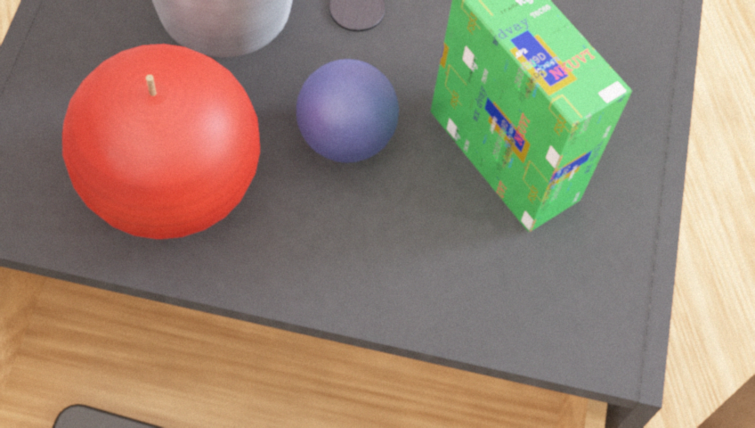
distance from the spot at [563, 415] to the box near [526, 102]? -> 17.7 centimetres.
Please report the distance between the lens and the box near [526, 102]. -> 42.5 centimetres.
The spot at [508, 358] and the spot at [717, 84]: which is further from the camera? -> The spot at [717, 84].
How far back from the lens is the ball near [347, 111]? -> 45.6 centimetres.
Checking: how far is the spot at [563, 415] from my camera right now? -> 53.5 centimetres.
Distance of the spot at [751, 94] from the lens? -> 78.0 centimetres.
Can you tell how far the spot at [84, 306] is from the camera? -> 55.9 centimetres.
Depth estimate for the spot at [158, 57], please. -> 43.0 centimetres.
